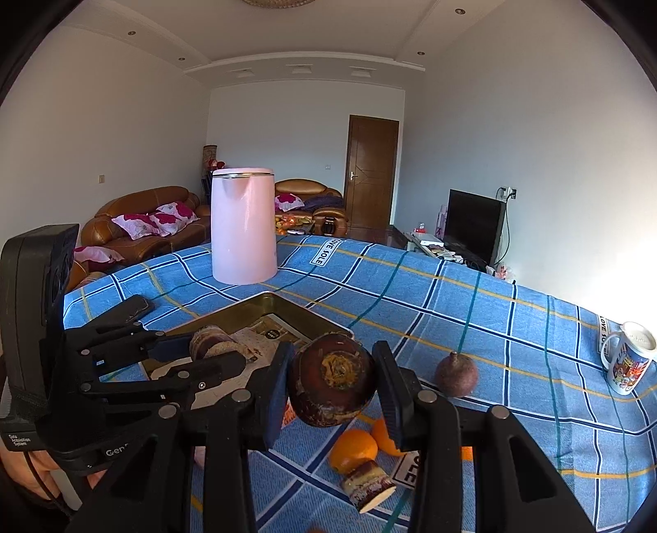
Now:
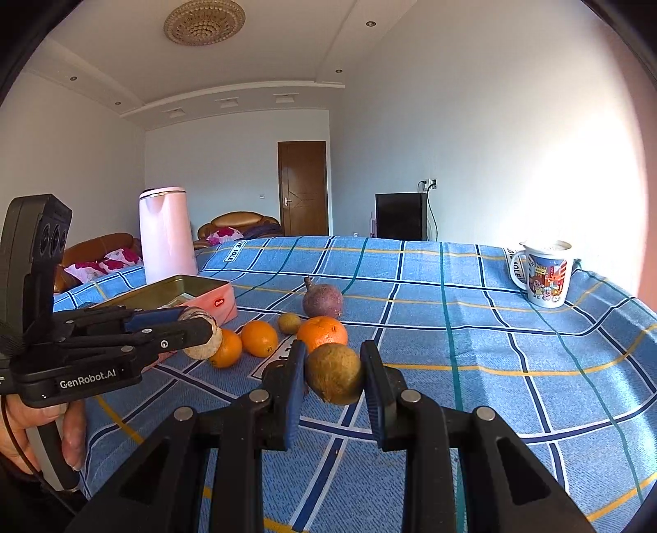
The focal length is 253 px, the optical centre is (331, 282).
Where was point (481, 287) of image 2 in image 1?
[575, 358]
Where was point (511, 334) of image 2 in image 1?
[596, 431]
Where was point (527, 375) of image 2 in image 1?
[597, 478]
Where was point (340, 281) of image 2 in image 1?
[453, 325]
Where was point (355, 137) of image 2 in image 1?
[433, 124]
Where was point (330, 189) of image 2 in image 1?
[398, 171]
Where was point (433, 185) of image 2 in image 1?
[513, 195]
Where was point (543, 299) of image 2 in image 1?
[619, 386]
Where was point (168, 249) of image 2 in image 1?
[247, 242]
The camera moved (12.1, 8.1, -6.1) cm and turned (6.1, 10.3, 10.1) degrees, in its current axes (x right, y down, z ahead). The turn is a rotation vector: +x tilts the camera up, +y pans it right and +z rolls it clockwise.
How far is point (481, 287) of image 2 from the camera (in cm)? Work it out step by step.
In image 1: (575, 358)
Lens distortion: too large to triangulate
Depth by eye ≈ 38.0 cm
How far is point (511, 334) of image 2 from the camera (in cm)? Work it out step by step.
In image 1: (596, 431)
Lens distortion: too large to triangulate
Depth by eye ≈ 23.2 cm
